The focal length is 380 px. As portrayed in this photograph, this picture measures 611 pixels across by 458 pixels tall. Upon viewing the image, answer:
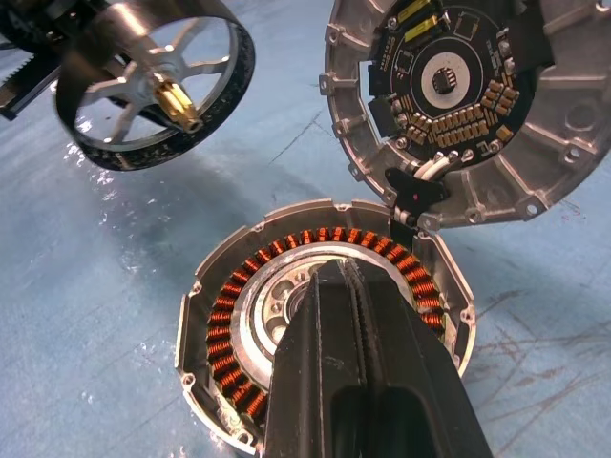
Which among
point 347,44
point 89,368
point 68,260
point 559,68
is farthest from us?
point 68,260

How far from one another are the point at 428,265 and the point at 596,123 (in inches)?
2.59

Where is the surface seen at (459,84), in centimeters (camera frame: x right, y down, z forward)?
(4.7, -4.3, 11.1)

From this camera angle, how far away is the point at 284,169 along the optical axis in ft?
0.759

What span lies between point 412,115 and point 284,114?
0.550 ft

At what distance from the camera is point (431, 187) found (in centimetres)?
12.4

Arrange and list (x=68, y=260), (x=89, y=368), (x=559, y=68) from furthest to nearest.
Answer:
(x=68, y=260) > (x=89, y=368) > (x=559, y=68)

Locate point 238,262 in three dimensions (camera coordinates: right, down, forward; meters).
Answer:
(-0.024, 0.013, 0.150)

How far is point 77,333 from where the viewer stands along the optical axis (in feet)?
0.566

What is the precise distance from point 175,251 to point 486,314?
14.9 cm

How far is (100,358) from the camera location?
0.160 metres

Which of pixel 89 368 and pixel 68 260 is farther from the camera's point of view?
pixel 68 260

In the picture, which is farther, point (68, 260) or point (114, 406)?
point (68, 260)

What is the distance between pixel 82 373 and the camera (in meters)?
0.157

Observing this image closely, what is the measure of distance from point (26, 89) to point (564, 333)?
237 millimetres

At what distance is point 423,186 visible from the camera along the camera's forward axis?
12.5 centimetres

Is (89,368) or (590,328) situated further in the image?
(89,368)

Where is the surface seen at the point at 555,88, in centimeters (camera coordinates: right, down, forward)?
(6.2, -3.4, 9.0)

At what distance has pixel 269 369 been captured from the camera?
11.3 cm

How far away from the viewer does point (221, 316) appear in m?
0.132

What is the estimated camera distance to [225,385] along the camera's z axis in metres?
0.114

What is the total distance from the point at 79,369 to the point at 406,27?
180mm
